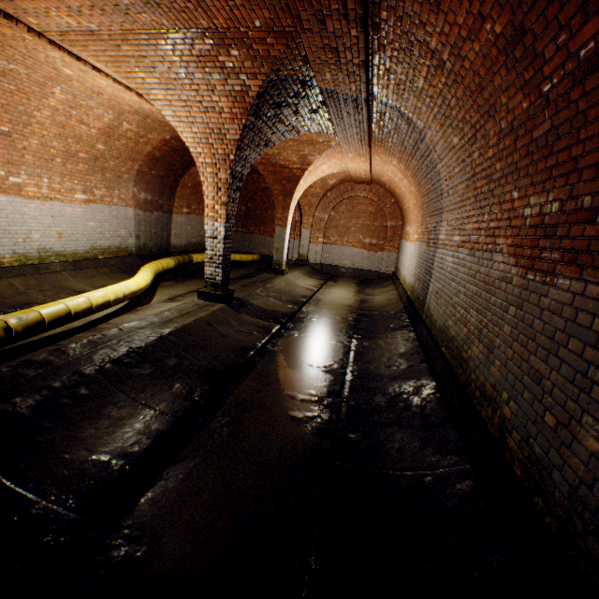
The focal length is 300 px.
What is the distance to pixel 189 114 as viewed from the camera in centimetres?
559

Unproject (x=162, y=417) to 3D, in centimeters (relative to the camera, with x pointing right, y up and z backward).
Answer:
(-155, -134, -340)

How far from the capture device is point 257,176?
15.9 m

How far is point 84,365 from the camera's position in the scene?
364 cm

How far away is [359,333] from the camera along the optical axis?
707 centimetres

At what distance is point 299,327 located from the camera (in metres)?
7.43

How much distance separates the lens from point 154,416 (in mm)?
3404

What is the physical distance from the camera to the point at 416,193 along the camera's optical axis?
8.84 meters

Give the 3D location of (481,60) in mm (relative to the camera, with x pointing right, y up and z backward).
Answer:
(1781, 2339, -2930)

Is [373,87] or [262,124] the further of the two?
[262,124]

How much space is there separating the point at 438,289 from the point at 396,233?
9.85 m

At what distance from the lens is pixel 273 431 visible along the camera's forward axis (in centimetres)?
359

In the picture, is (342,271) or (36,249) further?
(342,271)

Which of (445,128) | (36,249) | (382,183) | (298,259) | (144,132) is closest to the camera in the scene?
(445,128)

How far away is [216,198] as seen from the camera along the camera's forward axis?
21.1 ft

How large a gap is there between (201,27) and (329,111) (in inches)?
112

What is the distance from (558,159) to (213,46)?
4.61m

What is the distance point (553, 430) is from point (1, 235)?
10072 mm

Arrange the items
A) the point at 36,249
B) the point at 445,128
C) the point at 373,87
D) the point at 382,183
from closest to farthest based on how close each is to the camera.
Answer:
the point at 445,128 < the point at 373,87 < the point at 36,249 < the point at 382,183

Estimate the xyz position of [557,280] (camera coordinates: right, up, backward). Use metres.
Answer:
(1.92, 0.14, -2.23)

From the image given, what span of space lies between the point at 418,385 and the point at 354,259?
1218 cm

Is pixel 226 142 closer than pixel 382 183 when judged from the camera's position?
Yes

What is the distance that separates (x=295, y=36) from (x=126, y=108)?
5804 millimetres
